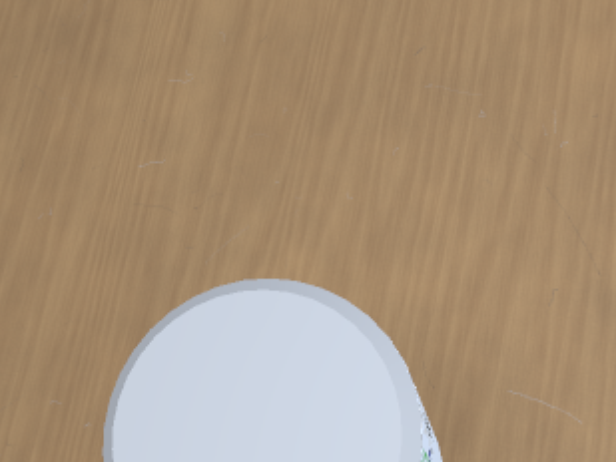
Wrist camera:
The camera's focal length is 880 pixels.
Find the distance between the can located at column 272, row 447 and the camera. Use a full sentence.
The estimated depth of the can located at column 272, row 447 from the camera is 189 millimetres.
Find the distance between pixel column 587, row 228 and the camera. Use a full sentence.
The estimated depth of pixel column 587, row 228 from the camera is 306 millimetres.
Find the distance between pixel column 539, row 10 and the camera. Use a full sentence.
The estimated depth of pixel column 539, row 10 from the camera is 339 millimetres.
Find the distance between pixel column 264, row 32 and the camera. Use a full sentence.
The estimated depth of pixel column 264, row 32 from the camera is 359 millimetres.
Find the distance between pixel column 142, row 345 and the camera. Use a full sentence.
The estimated depth of pixel column 142, row 345 from the camera is 205 millimetres.
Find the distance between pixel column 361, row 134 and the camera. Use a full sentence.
The estimated depth of pixel column 361, row 134 from the camera is 335 millimetres.
